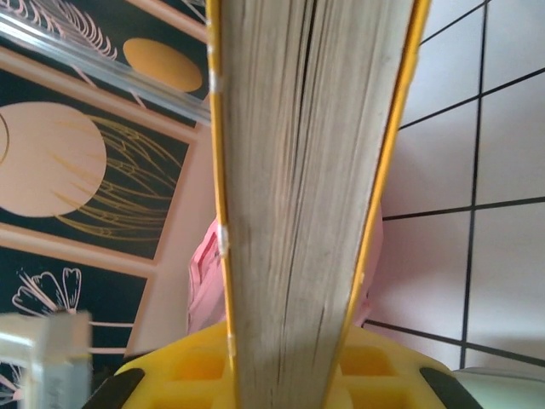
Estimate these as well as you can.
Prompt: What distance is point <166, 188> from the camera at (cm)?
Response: 82.6 centimeters

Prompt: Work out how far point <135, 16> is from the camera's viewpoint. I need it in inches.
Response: 24.7 inches

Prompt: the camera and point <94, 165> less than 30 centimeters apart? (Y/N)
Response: N

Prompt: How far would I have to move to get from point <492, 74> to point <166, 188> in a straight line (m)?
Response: 0.708 meters

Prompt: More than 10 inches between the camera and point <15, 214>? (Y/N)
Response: Y

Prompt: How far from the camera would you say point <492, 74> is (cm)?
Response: 27.7 centimeters

